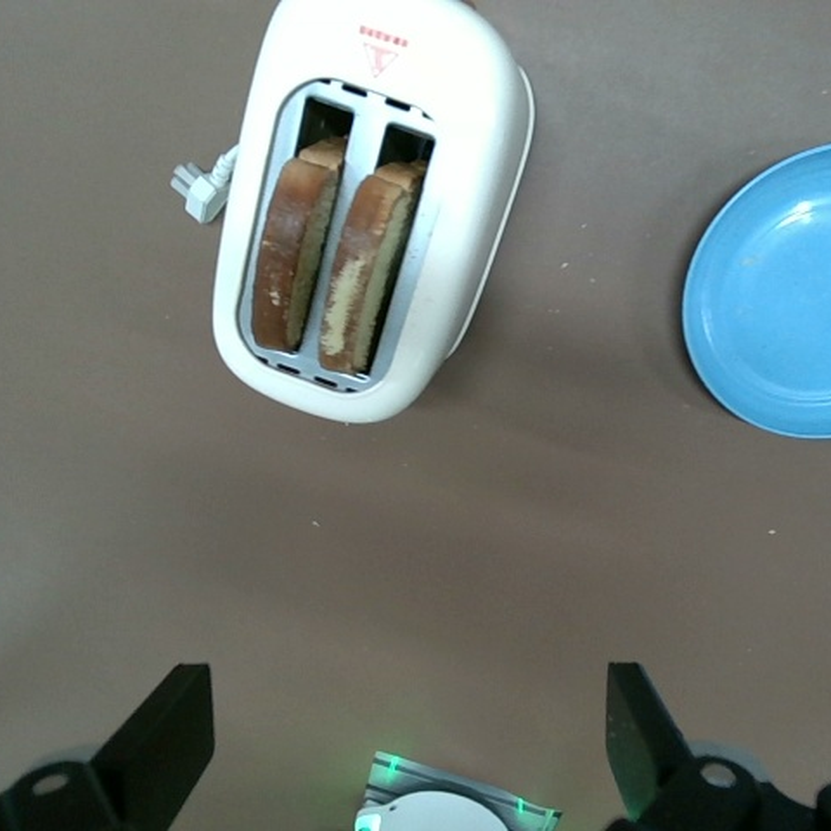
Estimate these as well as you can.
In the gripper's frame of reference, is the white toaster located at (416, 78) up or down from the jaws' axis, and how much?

up 20.9 cm

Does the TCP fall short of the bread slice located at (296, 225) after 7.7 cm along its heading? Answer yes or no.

yes

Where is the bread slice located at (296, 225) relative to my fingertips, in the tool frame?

left 6.3 cm, up 14.0 cm, forward 15.8 cm

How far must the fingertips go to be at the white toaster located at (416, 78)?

26.7 cm

